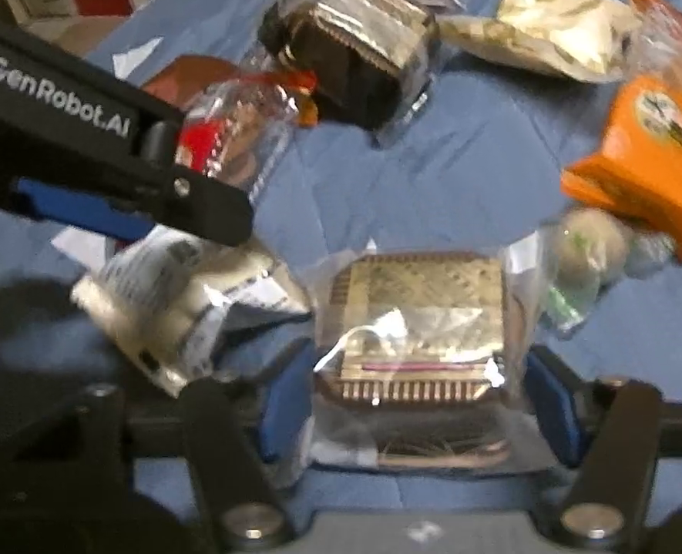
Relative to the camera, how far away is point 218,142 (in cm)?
23.5

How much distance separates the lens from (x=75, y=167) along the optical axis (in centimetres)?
11.2

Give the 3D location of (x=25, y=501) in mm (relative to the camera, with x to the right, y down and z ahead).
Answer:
(-40, 29, 60)

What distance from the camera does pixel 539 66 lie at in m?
0.240

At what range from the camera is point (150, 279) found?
0.187 metres

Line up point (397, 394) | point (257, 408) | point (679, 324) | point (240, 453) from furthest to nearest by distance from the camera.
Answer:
point (679, 324)
point (397, 394)
point (257, 408)
point (240, 453)

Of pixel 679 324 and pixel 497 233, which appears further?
pixel 497 233

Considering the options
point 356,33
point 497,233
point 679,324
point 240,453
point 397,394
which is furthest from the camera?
point 356,33

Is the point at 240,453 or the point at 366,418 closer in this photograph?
the point at 240,453

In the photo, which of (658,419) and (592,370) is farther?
(592,370)

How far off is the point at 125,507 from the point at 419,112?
235mm

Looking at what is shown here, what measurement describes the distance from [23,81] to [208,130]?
15.0 cm

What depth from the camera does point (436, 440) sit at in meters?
0.132

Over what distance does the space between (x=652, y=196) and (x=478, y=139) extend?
88 millimetres

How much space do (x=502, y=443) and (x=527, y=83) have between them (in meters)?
0.191

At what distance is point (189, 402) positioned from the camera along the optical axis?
0.094 metres

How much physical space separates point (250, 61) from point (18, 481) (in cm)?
25.1

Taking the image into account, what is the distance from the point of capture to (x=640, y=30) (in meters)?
0.213

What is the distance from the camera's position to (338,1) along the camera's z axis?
241 millimetres

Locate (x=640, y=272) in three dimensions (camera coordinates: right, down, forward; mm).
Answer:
(108, 0, 187)

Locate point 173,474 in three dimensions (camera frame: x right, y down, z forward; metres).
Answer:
(-0.056, 0.065, 0.175)

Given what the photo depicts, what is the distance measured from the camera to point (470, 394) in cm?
12.7

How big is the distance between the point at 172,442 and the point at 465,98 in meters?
0.222
